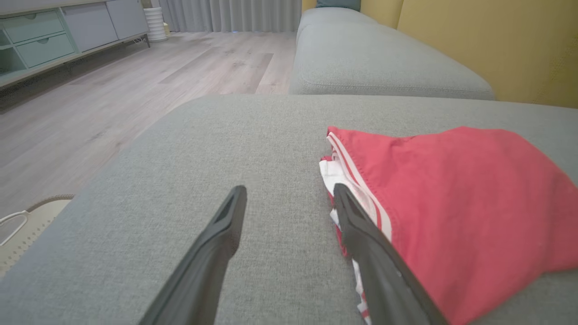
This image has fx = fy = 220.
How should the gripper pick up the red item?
Pinch a fold of the fabric and lift gently.
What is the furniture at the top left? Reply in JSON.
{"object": "low cabinet"}
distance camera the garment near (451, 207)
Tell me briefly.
Its depth is about 16.0cm.
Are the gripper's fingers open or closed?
The gripper's fingers are open, with a gap between them.
